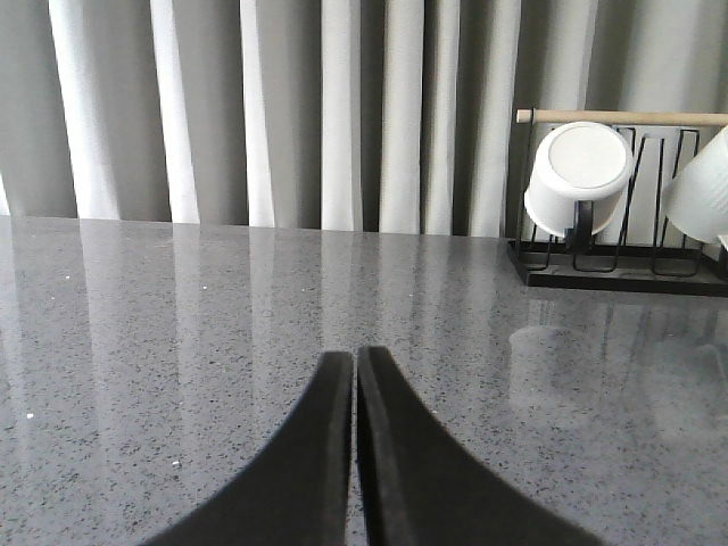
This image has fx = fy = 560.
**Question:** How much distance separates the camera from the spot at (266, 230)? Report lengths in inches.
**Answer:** Roughly 31.2 inches.

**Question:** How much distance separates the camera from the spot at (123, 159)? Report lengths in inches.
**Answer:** Roughly 32.7 inches.

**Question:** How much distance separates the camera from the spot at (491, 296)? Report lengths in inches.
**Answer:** Roughly 22.2 inches.

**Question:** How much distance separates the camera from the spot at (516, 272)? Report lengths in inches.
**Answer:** Roughly 25.1 inches.

